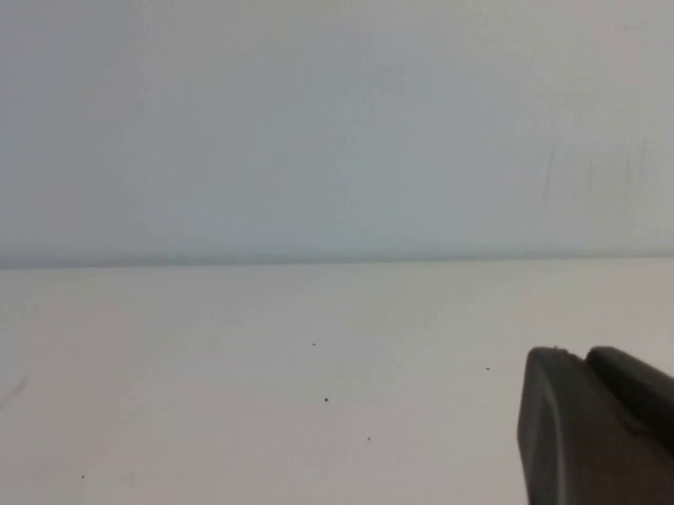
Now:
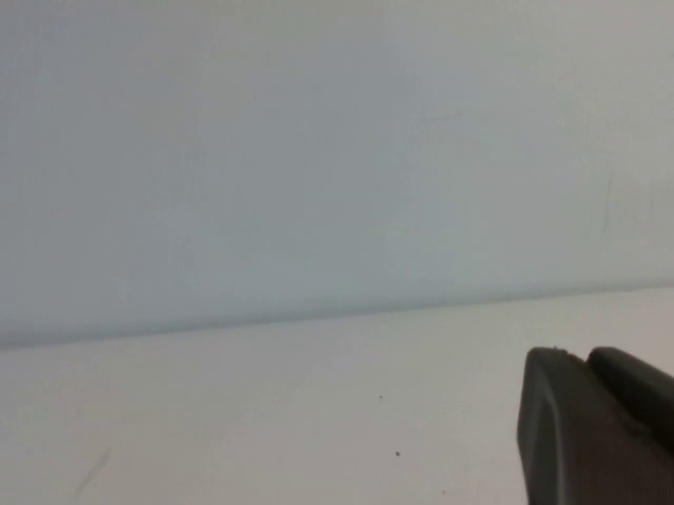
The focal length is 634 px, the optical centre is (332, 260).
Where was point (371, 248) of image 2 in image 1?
[316, 206]
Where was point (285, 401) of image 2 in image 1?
[215, 350]
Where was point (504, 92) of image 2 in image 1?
[466, 61]
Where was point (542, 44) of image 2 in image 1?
[509, 17]
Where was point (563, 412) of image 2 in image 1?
on the gripper
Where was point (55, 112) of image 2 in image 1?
out of view
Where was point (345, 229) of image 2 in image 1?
[293, 184]
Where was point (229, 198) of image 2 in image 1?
[173, 137]
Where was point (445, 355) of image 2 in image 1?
[381, 318]
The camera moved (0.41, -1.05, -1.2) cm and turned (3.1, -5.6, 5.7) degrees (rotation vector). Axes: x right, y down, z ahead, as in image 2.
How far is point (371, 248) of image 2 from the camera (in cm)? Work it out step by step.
In image 1: (316, 206)
Lens distortion: small
With the camera's turn undone = (316, 206) rotated by (-3.1, 5.6, -5.7) degrees = (374, 239)
Shift in y = 239 - 248 = -9 px, too small to triangulate
Depth by eye ≈ 71.1 cm
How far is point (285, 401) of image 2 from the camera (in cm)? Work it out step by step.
In image 1: (215, 350)
Lens distortion: small
With the camera's turn undone = (215, 350) rotated by (-3.1, 5.6, -5.7) degrees = (288, 392)
Shift in y = 392 - 401 = -9 px, too small to triangulate
Depth by eye ≈ 54.9 cm
